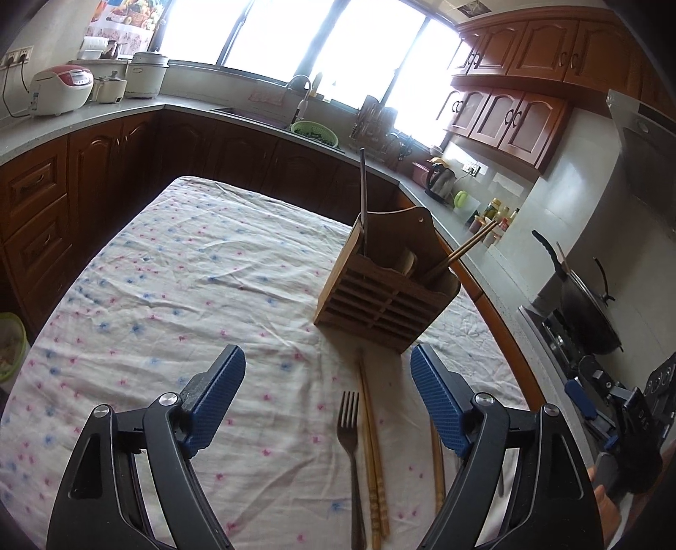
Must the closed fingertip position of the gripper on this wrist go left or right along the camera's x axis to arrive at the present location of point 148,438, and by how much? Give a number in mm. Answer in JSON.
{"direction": "left", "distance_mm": 50}

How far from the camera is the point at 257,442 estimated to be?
19.0 cm

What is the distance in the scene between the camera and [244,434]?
7.51 inches

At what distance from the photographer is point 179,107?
3.282 ft

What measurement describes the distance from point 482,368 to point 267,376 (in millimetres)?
397

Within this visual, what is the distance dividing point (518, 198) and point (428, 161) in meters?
0.774

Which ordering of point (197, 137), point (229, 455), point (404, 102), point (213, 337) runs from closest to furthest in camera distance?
point (229, 455), point (213, 337), point (197, 137), point (404, 102)

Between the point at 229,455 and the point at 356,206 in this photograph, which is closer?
the point at 229,455

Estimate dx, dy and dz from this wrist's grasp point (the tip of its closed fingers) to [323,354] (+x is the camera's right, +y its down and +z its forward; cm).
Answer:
(-0.3, 5.6, 17.0)

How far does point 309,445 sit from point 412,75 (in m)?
2.338

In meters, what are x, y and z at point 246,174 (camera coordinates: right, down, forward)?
(-0.430, -0.560, 1.303)

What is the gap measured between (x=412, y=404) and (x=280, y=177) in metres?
1.301

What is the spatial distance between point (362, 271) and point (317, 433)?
0.178 metres

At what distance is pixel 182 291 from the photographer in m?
0.280

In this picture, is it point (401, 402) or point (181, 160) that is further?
point (181, 160)

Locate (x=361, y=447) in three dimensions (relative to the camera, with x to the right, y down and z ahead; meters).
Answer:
(0.037, 0.172, 0.222)

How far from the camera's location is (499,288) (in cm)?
67.0

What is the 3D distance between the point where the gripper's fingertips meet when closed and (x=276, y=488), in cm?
14.9

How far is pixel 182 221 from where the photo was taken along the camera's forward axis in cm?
38.2

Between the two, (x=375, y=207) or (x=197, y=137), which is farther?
(x=375, y=207)

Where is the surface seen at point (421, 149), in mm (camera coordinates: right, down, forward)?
(747, -994, 1749)

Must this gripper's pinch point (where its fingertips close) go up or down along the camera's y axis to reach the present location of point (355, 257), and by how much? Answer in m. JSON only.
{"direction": "up", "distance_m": 0.057}

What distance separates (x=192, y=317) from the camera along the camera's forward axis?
26.1 centimetres

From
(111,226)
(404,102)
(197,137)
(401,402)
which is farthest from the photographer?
(404,102)

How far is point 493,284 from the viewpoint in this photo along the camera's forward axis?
0.665m

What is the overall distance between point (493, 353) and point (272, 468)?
1.642 ft

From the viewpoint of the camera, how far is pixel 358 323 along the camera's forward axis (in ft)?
1.094
